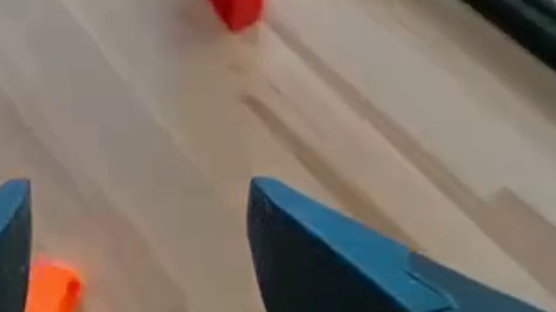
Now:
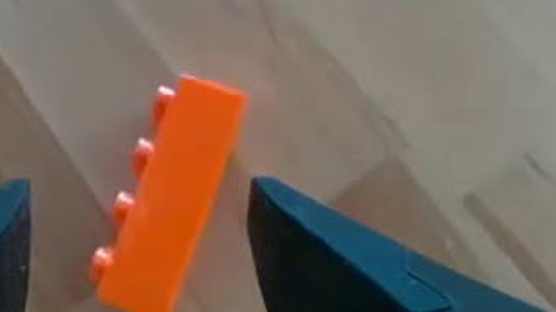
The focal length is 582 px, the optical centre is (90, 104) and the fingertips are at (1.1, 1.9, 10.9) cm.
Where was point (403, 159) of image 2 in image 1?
[184, 309]
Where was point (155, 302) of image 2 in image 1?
out of view
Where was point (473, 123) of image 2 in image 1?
[227, 286]
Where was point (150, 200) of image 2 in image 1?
out of view
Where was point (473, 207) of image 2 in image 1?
out of view
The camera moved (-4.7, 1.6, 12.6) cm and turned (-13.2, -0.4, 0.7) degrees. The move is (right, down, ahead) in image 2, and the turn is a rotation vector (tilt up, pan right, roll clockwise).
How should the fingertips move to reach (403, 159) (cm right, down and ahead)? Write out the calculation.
Match in image 1: (184, 309)
Lens distortion: small
Without the rotation = (184, 309) rotated by (13.2, 0.4, -0.7) degrees = (185, 166)
Parallax in x = 185 - 403 = -218 px
Pixels from centre = 185 - 90 = 95 px
Depth = (focal length · move right - pixels from centre · move ahead) / parallax = (582 · (-4.7) - 95 · 12.6) / (-218) = (-2735.4 - 1197) / (-218) = -3932.4 / (-218) = 18.0 cm
Right of the camera = (x - centre x) · depth / focal length = (403 - 90) · 18.0 / 582 = 9.7 cm
Down from the camera = (y - centre y) · depth / focal length = (159 - 104) · 18.0 / 582 = 1.7 cm
Offset = (right, down, depth) - fingertips = (9.7, 1.7, 18.0) - (1.1, 1.9, 10.9) = (8.6, -0.2, 7.1) cm
If I closed now, would that point be between the fingertips? no
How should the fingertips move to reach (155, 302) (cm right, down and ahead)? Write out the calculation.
Match in image 1: out of view, so can't triangulate
Depth ≈ 15.2 cm
Right of the camera = (x - centre x) · depth / focal length = (155 - 90) · 15.2 / 582 = 1.7 cm
Down from the camera = (y - centre y) · depth / focal length = (302 - 104) · 15.2 / 582 = 5.2 cm
Offset = (right, down, depth) - fingertips = (1.7, 5.2, 15.2) - (1.1, 1.9, 10.9) = (0.6, 3.3, 4.3) cm
If I closed now, would that point be between the fingertips? no
